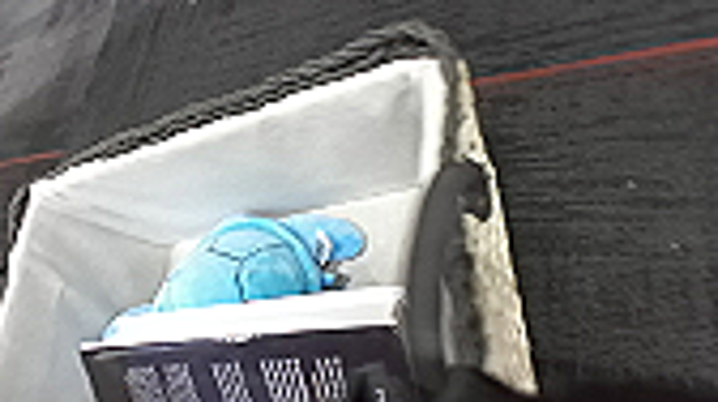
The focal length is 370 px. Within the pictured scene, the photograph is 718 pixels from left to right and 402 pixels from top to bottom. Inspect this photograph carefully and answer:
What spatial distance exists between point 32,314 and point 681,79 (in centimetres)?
55.6

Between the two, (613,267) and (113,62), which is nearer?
(613,267)

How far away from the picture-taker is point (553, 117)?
319 mm

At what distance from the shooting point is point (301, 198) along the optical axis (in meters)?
0.35

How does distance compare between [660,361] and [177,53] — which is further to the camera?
[177,53]

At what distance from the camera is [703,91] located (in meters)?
0.27

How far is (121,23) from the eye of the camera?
77.6 cm

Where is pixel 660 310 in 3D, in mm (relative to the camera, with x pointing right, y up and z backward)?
(208, -71, -247)

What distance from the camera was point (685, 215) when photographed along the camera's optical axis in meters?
0.26

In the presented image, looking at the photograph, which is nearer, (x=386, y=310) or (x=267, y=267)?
(x=386, y=310)

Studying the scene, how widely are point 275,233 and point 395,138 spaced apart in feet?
0.47

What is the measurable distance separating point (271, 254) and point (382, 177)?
0.12m

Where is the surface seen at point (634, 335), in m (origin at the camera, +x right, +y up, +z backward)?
(0.192, -0.088, -0.249)

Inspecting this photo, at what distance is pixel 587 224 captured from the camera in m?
0.28

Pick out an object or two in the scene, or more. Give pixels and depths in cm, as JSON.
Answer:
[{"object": "basket", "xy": [267, 160], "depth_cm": 29.3}, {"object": "dark box", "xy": [237, 365], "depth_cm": 22.4}, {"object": "blue soft toy", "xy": [258, 263], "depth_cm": 31.0}]

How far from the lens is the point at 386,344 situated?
185mm

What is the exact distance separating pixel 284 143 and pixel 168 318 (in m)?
0.15

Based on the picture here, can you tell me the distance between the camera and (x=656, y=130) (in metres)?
0.28
